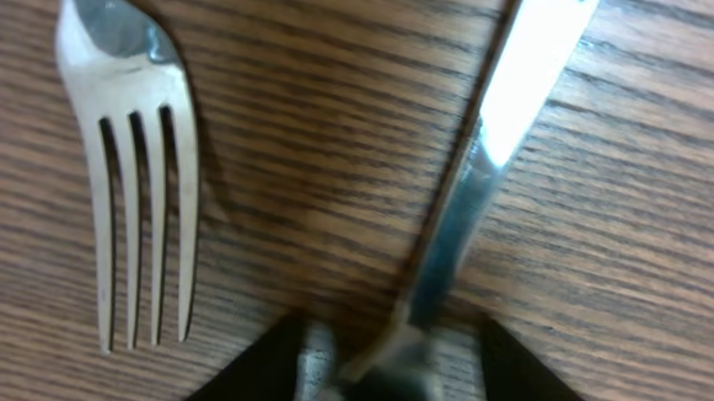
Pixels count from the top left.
Nudging the metal fork seen at (118, 62) sideways with fingers on its right side in the camera's view: away from the gripper or toward the gripper?
Answer:
Away from the gripper
Which direction in the camera image, left or right, would you advise sending the gripper so it ends up farther from the metal fork seen at (118, 62)?
Answer:
Right
